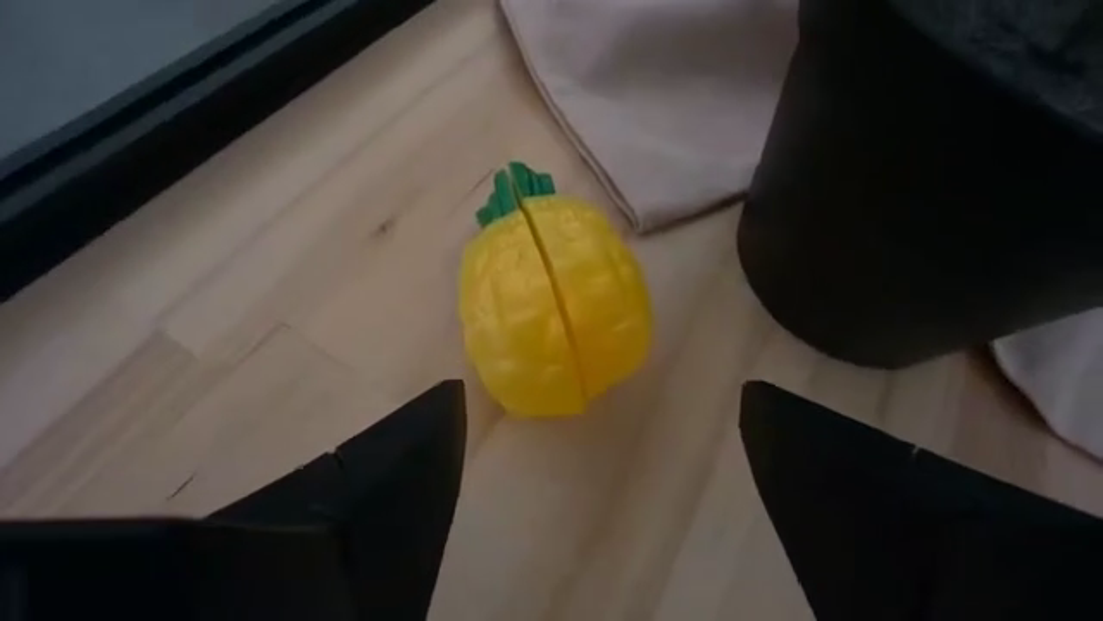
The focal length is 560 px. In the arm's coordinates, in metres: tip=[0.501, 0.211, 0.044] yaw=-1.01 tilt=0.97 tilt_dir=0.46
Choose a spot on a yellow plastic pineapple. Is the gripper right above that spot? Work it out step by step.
Yellow plastic pineapple: pixel (555, 309)
Going straight down, the gripper lands at: (573, 482)
Offset right in the image ≈ -0.010 m
Offset up in the image ≈ 0.024 m
Image right, in the arm's axes = (cos(yaw), sin(yaw)) = (cos(-1.01), sin(-1.01)) = (0.532, -0.847)
Image up, in the arm's axes = (-sin(yaw), cos(yaw)) = (0.847, 0.532)
Move = offset right × image right + offset up × image up = -0.010 × (0.532, -0.847) + 0.024 × (0.847, 0.532) = (0.015, 0.021) m
Target = tip + move = (0.501, 0.211) + (0.015, 0.021) = (0.516, 0.232) m
Length of the move = √(0.015² + 0.021²) = 0.026 m
Lined up (within 0.02 m)? 0.026 ≥ 0.02, so no
